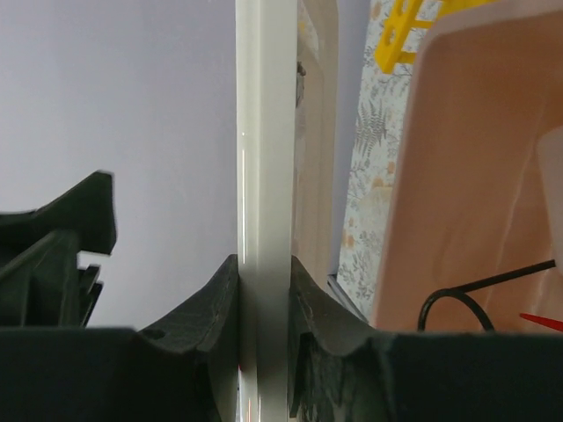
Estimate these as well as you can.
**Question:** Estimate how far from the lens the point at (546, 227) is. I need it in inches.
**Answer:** 12.3

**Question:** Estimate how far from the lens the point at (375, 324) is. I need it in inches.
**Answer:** 13.1

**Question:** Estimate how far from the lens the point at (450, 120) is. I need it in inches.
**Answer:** 11.2

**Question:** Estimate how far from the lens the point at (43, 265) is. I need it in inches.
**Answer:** 8.2

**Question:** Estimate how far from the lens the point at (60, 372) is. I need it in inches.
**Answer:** 1.2

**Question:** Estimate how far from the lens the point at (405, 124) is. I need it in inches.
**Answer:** 11.3

